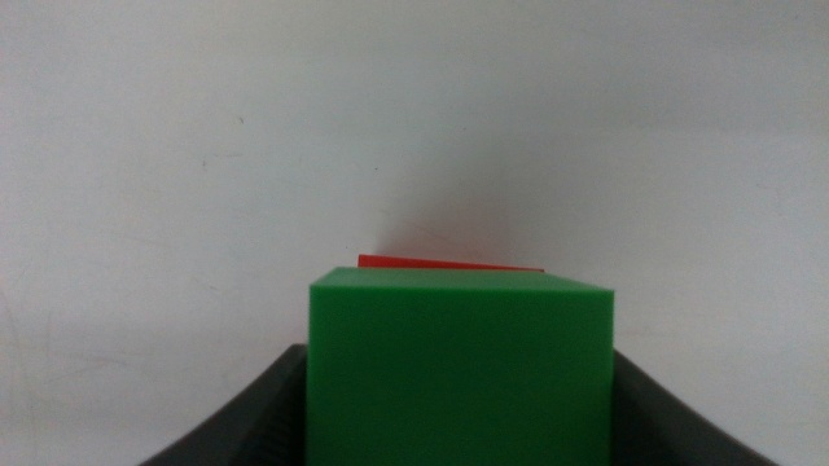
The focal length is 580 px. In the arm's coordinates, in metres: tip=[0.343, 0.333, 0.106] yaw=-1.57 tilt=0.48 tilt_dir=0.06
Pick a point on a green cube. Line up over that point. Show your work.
Green cube: at (460, 366)
Spot straight below the gripper: (447, 387)
Gap right in the picture: about 0.002 m
Gap up in the picture: about 0.005 m
Picture right, in the arm's axes = (cos(yaw), sin(yaw)) = (cos(-1.57), sin(-1.57)) = (0.001, -1.000)
Picture up, in the arm's axes = (-sin(yaw), cos(yaw)) = (1.000, 0.001)
Move = gap right * picture right + gap up * picture up = 0.002 * (0.001, -1.000) + 0.005 * (1.000, 0.001) = (0.005, -0.002) m
Goal = tip + move = (0.343, 0.333) + (0.005, -0.002) = (0.348, 0.331) m
Length of the move = sqrt(0.005^2 + (-0.002)^2) = 0.005 m
Lined up before moving (within 0.02 m)? 0.005 < 0.02, so yes
